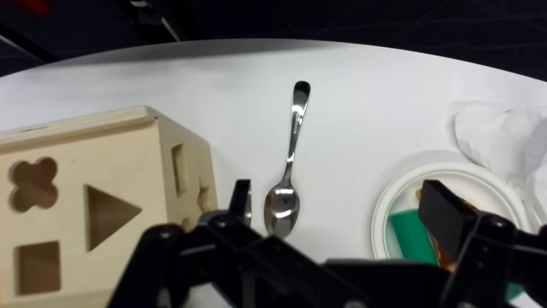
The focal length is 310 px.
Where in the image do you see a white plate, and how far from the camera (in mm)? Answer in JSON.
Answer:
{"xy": [377, 231], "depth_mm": 314}

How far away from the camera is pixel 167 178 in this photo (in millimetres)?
223

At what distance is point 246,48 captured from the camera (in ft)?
1.21

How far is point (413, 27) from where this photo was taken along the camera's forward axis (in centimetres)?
114.6

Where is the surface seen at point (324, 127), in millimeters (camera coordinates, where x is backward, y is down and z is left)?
(-347, -31, -54)

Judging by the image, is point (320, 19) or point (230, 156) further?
point (320, 19)

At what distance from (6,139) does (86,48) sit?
1.19m

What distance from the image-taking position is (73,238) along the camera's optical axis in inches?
8.62

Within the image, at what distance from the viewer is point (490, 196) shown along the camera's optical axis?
1.028 ft

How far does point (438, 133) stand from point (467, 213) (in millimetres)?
236

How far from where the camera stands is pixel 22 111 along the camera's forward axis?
37.8 centimetres

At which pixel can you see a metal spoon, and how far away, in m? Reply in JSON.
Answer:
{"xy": [281, 207], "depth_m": 0.334}

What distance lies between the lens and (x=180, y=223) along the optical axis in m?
0.23

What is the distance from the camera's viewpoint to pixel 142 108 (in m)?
0.23

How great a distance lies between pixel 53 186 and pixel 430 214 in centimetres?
26.5

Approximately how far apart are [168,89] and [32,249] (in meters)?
0.21

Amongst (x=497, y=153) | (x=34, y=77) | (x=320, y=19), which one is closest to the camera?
(x=497, y=153)

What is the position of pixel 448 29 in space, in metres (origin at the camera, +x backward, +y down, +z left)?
(-1.134, -0.453, -0.625)

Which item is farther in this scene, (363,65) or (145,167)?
(363,65)
